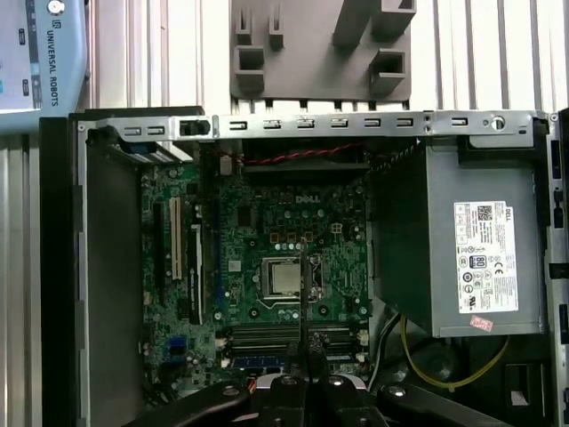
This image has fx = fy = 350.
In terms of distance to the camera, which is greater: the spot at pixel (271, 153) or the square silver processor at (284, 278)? The square silver processor at (284, 278)
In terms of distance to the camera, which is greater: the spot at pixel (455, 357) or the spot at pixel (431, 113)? The spot at pixel (455, 357)
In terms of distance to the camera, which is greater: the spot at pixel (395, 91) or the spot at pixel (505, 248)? The spot at pixel (395, 91)
